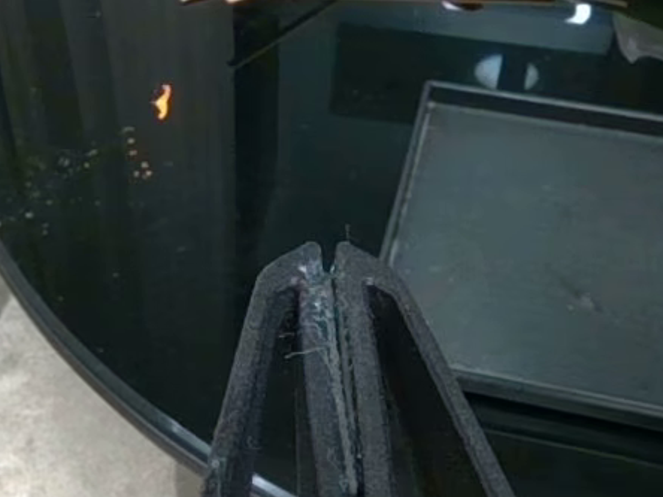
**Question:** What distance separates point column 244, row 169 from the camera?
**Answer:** 631 mm

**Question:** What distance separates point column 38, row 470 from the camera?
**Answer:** 974 mm

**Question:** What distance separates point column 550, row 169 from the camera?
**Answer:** 630 mm

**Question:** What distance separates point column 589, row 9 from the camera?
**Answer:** 802 mm

